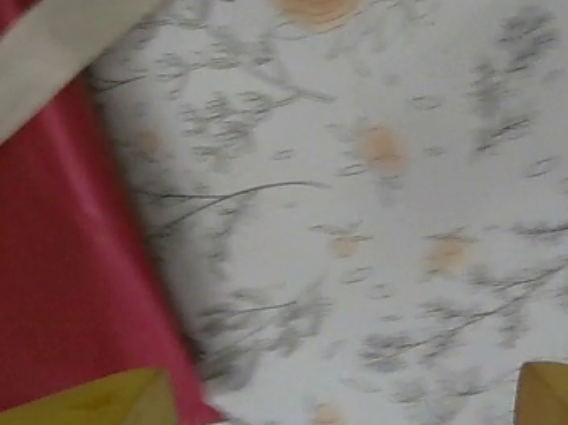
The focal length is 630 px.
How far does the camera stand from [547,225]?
217mm

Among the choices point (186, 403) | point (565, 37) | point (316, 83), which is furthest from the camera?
point (186, 403)

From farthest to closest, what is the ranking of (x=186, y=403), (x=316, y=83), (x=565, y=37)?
1. (x=186, y=403)
2. (x=316, y=83)
3. (x=565, y=37)

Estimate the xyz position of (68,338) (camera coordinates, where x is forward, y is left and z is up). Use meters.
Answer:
(0.264, 0.085, -0.050)

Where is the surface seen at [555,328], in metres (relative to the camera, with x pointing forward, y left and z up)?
(0.226, -0.099, -0.043)

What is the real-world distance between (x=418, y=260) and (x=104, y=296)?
0.392 feet

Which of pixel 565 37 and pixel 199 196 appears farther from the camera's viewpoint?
pixel 199 196

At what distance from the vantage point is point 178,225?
10.37 inches

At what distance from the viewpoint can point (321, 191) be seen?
24.0 centimetres

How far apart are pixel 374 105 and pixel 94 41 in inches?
4.08

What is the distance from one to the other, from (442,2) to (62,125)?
0.459 feet

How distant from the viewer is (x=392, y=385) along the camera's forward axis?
25.4 centimetres

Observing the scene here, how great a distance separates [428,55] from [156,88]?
10.6 cm

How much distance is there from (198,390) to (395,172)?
114mm

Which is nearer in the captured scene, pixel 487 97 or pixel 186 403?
pixel 487 97

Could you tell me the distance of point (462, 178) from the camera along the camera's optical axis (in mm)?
221

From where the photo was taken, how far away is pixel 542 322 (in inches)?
8.95

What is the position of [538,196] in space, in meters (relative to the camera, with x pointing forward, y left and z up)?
(0.215, -0.089, 0.006)

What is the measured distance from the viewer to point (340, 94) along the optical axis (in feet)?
0.743

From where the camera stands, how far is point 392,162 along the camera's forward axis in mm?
228

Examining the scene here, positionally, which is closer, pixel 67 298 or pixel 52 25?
pixel 52 25

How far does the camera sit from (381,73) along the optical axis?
0.220m

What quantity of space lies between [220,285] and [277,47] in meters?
0.100
